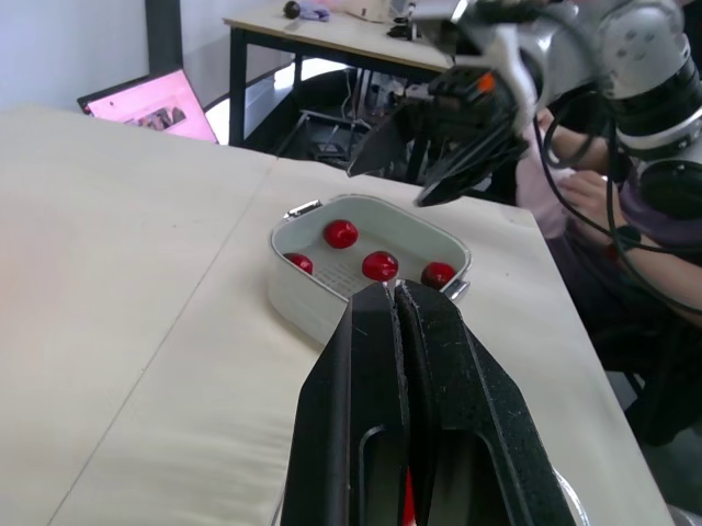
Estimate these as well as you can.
Given point (527, 425) and the colander located at (318, 318), return the one closer to the camera. Tell me briefly.
Answer: Point (527, 425), I think.
depth of point (452, 167)
Roughly is fine. Tell me briefly.
Answer: Somewhere near 26 cm.
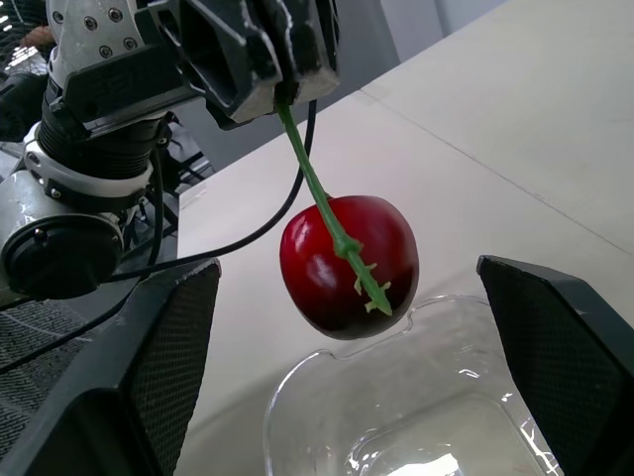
depth of point (517, 281)
Roughly is fine. Tell me briefly.
Answer: Somewhere near 8 cm.
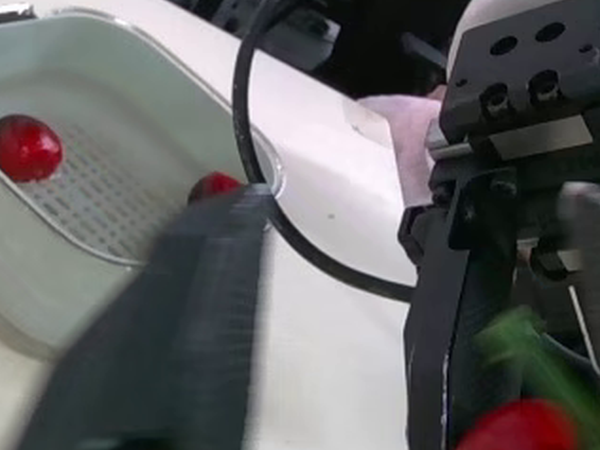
depth of the green stem located at (530, 352)
Roughly is fine. Tell me briefly.
Answer: Somewhere near 12 cm.
